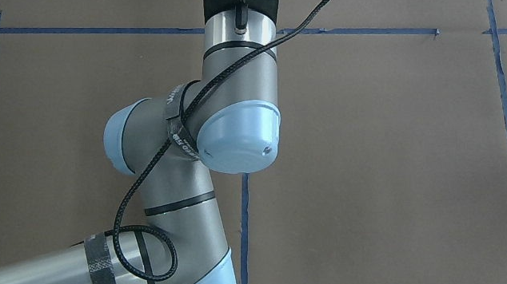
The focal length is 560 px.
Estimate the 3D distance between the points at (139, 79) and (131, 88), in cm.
1.8
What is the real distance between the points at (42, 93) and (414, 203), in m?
0.58
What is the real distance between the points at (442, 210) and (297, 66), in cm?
30.3
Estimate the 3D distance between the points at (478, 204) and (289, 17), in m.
0.40
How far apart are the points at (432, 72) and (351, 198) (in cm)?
24.1
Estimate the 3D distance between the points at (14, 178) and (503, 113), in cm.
73.3
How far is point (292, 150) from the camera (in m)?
0.83
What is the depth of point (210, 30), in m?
0.56
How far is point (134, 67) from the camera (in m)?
0.87
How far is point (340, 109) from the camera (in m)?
0.85
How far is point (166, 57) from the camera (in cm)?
88.5
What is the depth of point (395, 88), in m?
0.86
